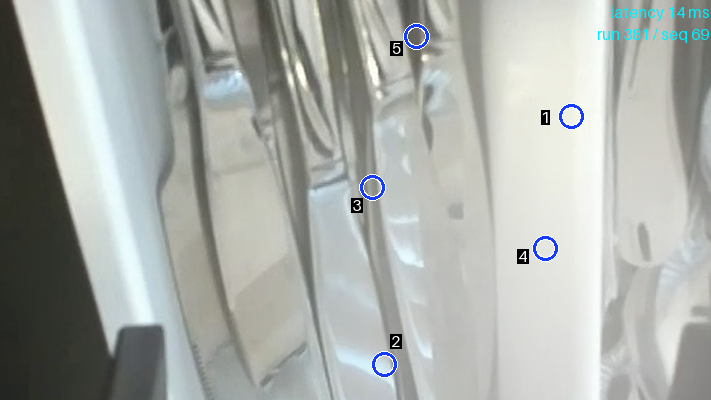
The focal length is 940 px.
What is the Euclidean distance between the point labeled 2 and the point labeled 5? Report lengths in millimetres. roughly 79 mm
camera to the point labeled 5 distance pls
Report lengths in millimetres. roughly 195 mm
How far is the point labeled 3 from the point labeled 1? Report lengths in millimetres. roughly 44 mm
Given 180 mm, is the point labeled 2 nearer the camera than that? no
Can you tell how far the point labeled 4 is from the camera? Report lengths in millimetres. roughly 205 mm
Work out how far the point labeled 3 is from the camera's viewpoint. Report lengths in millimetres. roughly 207 mm
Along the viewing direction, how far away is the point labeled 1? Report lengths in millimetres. roughly 190 mm
